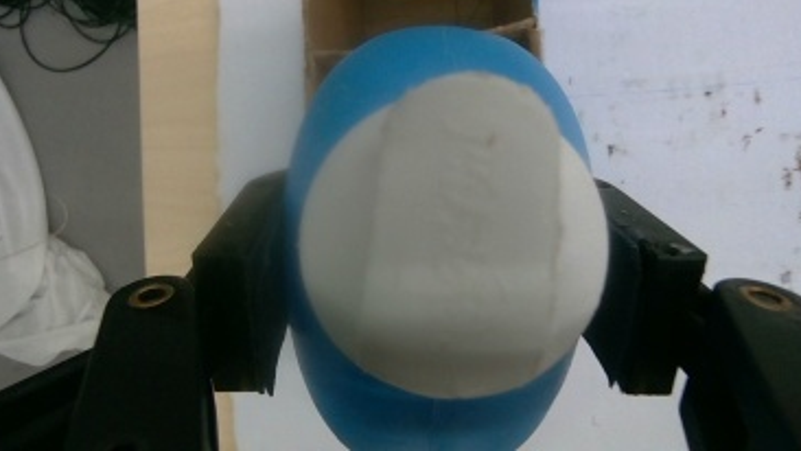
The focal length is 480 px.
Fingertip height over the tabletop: 25.6 cm
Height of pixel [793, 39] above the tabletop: 0.0 cm
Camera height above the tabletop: 36.9 cm
